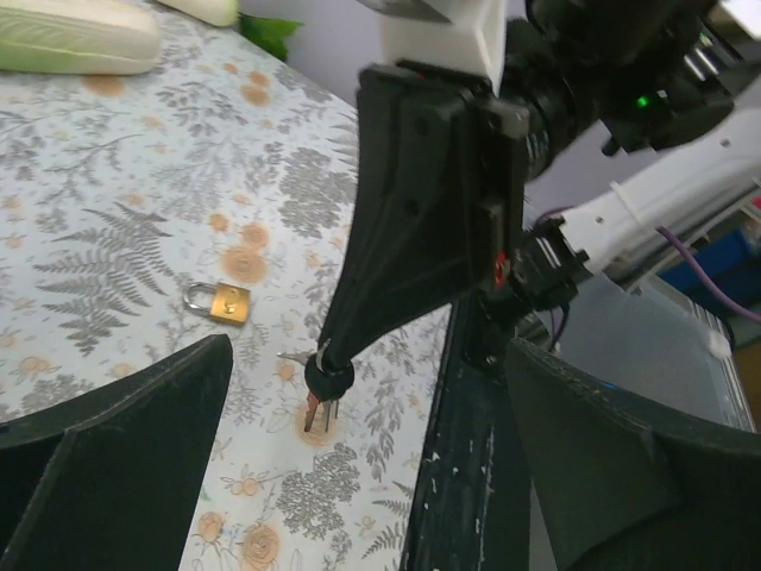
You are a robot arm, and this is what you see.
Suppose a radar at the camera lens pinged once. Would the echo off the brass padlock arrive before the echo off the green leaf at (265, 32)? Yes
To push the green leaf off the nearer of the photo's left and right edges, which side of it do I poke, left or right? Right
